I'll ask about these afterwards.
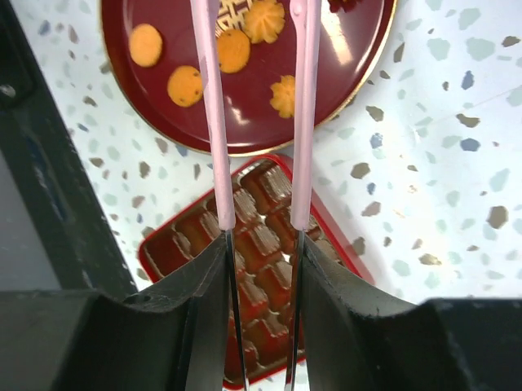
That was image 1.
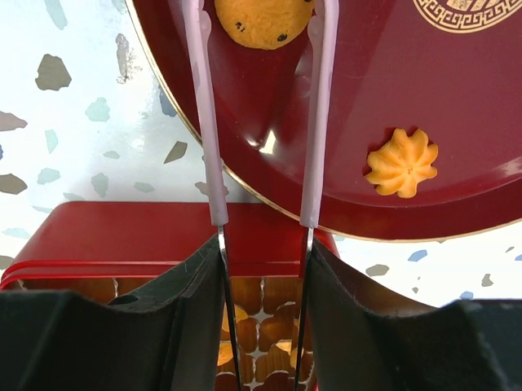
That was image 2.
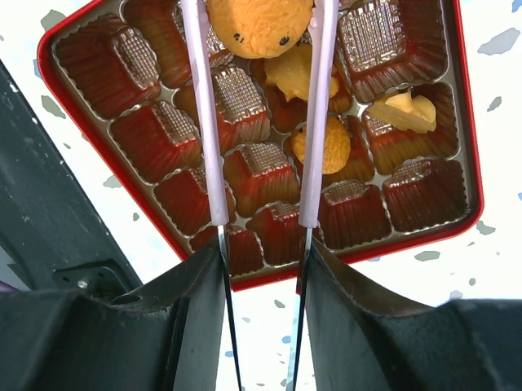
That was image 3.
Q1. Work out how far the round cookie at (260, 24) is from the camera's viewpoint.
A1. 13.0 centimetres

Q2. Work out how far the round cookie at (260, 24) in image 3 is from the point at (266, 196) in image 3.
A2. 10.7 centimetres

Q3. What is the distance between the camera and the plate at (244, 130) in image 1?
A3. 33.9 centimetres

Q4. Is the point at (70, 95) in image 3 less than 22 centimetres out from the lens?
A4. yes

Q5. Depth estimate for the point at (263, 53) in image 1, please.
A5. 32.4 centimetres

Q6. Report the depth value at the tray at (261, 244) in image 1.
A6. 33.9 centimetres

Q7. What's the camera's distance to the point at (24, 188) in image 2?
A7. 19.0 centimetres

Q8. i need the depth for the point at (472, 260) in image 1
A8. 30.1 centimetres

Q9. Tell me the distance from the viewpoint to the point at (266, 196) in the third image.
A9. 21.1 centimetres

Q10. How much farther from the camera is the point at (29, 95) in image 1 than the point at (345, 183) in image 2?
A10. 20.5 centimetres

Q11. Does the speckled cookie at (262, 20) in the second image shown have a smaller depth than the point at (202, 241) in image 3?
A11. yes

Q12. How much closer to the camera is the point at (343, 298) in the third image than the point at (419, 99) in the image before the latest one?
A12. 9.6 centimetres

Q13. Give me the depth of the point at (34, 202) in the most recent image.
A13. 26.8 centimetres

